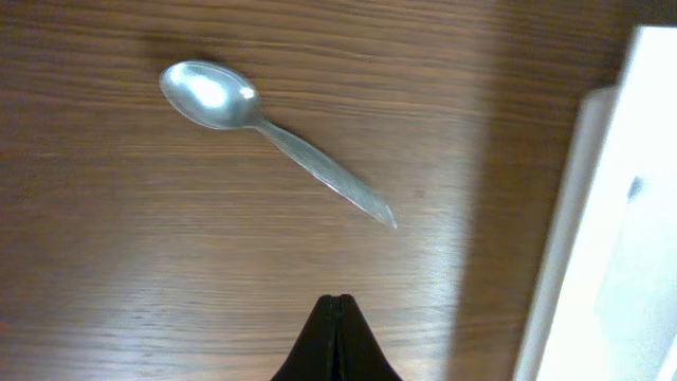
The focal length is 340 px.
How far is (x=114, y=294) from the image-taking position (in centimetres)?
20.3

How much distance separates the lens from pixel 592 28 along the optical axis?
188 millimetres

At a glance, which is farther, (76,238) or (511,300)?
(511,300)

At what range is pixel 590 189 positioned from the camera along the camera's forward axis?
17.0cm

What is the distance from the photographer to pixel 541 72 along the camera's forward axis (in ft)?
0.633

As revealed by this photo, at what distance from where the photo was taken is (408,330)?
0.798 feet

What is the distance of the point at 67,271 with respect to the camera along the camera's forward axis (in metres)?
0.194

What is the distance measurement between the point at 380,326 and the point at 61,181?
0.209 m

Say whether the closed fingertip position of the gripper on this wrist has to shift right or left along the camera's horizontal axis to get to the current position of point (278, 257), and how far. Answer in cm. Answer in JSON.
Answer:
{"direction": "left", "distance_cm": 3.6}

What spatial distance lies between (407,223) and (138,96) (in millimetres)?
164

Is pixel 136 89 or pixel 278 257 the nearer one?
pixel 136 89

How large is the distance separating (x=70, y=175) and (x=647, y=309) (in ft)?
1.179

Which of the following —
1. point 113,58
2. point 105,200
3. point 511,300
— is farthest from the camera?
point 511,300

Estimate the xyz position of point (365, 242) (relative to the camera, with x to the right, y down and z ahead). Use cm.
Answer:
(1.6, 3.2, 21.4)

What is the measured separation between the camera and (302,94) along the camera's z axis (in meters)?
0.180

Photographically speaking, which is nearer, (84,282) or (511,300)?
(84,282)

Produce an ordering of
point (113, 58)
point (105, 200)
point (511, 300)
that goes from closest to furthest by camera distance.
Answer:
point (113, 58)
point (105, 200)
point (511, 300)

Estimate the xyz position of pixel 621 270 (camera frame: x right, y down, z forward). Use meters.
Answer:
(0.196, 0.055, 0.237)

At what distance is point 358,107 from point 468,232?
0.109 metres

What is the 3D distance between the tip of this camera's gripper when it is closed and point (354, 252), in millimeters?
121

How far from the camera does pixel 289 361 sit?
0.199 feet

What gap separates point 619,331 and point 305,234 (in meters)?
0.233

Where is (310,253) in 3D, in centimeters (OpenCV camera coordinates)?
(-1.8, 3.8, 21.2)

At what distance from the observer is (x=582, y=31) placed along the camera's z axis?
0.188 m

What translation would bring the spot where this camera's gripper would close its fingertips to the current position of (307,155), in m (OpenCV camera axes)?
(-0.017, -0.054, 0.095)

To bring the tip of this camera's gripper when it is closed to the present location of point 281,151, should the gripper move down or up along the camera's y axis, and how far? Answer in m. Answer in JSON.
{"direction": "up", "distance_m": 0.055}

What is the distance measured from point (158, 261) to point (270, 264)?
0.065 metres
